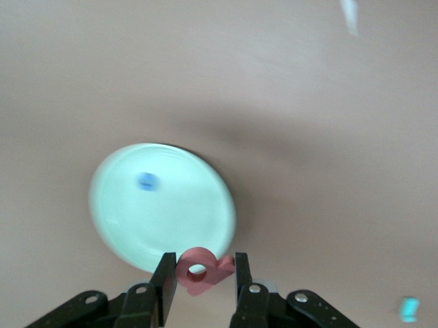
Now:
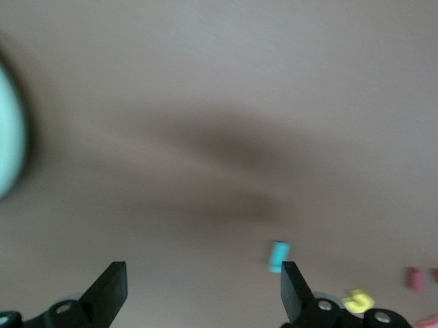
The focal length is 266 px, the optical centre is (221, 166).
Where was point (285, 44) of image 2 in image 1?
[420, 162]
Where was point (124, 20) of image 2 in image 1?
[302, 148]
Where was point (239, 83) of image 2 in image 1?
[382, 187]
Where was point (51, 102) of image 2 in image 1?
[241, 200]
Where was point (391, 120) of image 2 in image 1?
out of view
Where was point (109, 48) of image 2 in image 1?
[288, 165]
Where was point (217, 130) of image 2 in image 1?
[362, 218]
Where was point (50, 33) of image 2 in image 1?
[248, 157]
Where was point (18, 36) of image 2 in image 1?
[225, 160]
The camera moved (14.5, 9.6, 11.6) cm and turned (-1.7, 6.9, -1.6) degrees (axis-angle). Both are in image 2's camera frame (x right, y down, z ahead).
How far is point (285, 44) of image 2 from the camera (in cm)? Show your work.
In image 1: (420, 162)
Lens distortion: small
Without the rotation = (420, 162) rotated by (1.7, -6.9, 1.6) degrees = (374, 159)
Shift in y = 159 - 44 = 115 px
Pixels from centre = 159 - 166 = -7 px
Depth = (focal length * move down - pixels from centre * move ahead) / shift = (266 * 9.6 - (-7) * 11.6) / 115 = (2553.6 - (-81.2)) / 115 = 2634.8 / 115 = 22.9 cm
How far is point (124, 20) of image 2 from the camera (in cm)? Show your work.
In image 1: (302, 148)
Lens distortion: small
Without the rotation = (302, 148) rotated by (1.7, -6.9, 1.6) degrees = (269, 142)
Shift in x = 269 - 124 = 145 px
Pixels from centre = 269 - 221 = 48 px
Depth = (focal length * move right - pixels from centre * move ahead) / shift = (266 * 14.5 - 48 * 11.6) / 145 = (3857 - 556.8) / 145 = 3300.2 / 145 = 22.8 cm
